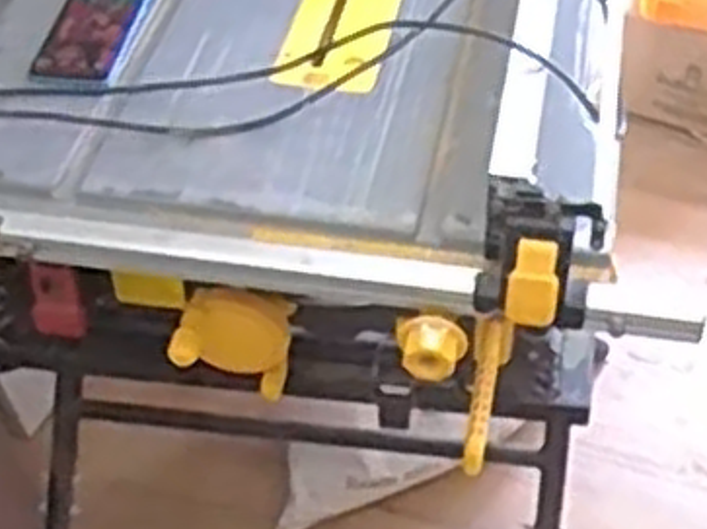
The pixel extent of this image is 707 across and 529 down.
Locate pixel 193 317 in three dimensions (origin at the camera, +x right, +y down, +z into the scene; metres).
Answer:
(-0.142, 0.047, 1.146)

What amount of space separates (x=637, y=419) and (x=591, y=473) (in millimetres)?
118

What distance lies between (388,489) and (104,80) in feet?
2.698

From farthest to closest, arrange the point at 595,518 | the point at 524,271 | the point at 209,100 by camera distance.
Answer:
the point at 595,518 > the point at 209,100 > the point at 524,271

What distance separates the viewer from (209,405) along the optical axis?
1.578 meters

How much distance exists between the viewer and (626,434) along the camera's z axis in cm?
188.1

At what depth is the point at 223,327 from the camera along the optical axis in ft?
3.772

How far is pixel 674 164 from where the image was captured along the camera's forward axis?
7.263 feet

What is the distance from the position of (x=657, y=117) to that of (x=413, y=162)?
4.169ft

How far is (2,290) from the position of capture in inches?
49.18

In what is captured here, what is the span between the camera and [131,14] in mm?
1166

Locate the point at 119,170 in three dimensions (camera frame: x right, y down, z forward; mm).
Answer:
(-190, -78, 1038)

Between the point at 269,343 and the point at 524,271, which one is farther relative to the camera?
the point at 269,343

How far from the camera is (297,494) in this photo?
5.784 ft

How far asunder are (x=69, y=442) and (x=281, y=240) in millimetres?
680

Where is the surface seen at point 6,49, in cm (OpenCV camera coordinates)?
(-31.7, -19.9, 117.2)

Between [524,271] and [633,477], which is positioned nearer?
[524,271]

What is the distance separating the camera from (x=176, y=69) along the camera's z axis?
1130 mm

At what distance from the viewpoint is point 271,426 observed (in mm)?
1519

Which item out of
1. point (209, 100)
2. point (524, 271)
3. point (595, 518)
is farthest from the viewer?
point (595, 518)

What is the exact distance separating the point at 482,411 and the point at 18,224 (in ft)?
1.421

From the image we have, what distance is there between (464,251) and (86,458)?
3.258ft

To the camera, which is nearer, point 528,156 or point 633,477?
point 528,156
